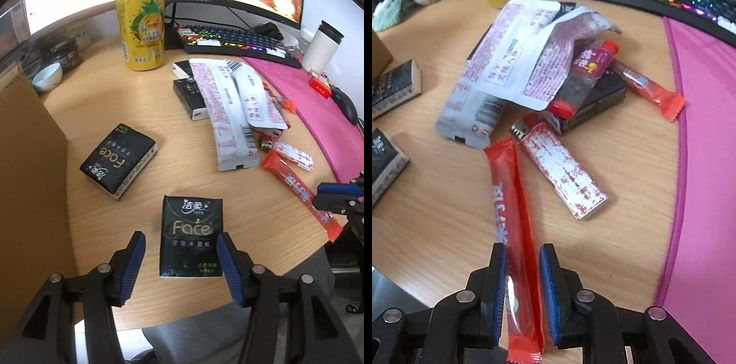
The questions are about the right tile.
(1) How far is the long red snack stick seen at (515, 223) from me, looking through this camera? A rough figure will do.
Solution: Estimated at 12 cm.
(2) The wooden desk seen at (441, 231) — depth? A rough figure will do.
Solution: Somewhere near 13 cm.
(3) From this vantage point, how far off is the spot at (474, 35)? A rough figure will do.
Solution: About 20 cm.
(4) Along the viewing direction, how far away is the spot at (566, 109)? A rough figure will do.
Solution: The depth is 12 cm.
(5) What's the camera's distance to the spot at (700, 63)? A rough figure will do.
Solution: It's roughly 16 cm from the lens.
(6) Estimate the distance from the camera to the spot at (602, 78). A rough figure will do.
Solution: It's roughly 14 cm from the lens.
